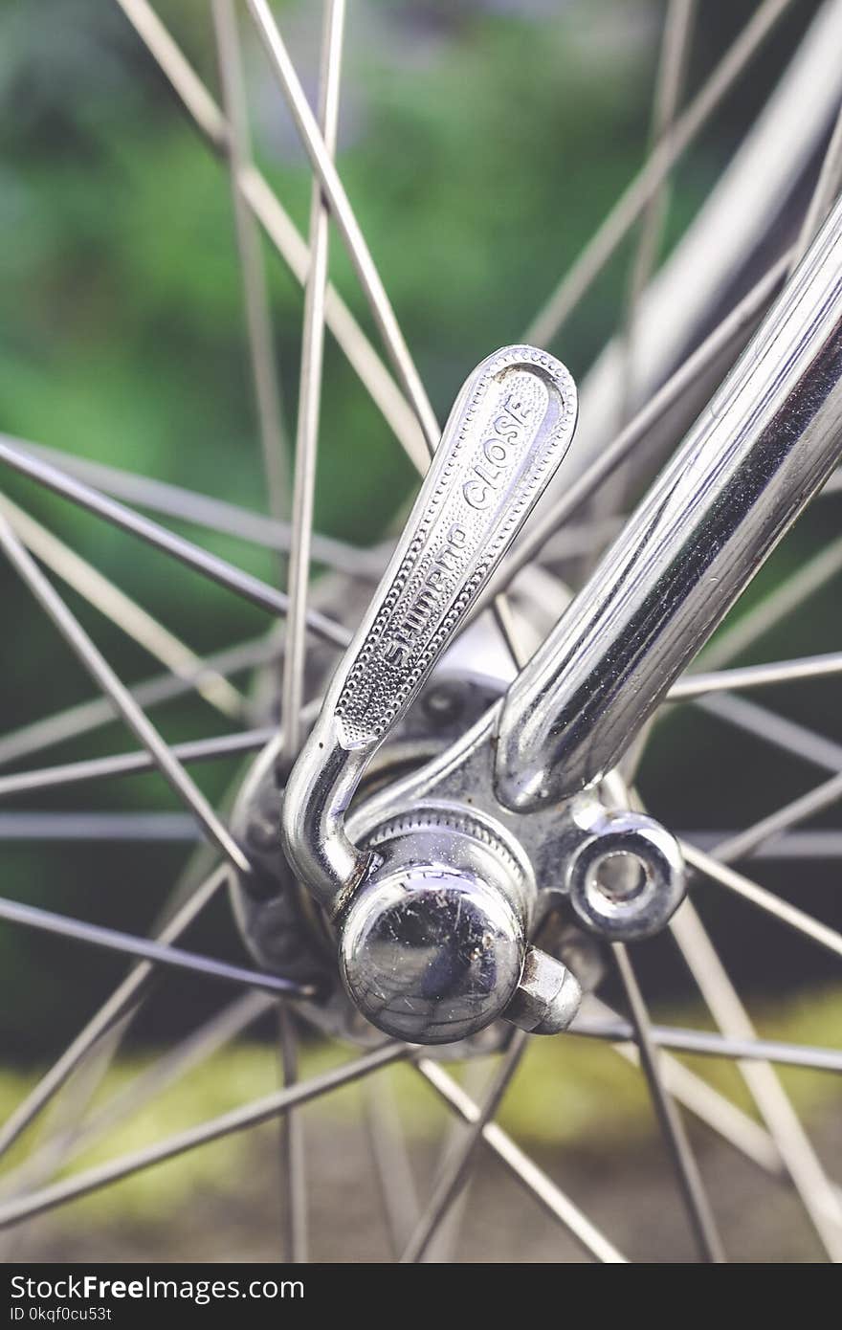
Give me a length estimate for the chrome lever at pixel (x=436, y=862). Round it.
Best guess, 7 cm.
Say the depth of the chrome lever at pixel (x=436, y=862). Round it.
It's about 20 cm away.
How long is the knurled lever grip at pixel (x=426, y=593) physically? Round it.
It measures roughly 6 cm.
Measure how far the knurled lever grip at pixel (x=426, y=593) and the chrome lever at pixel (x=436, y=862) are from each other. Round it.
That's roughly 3 cm.
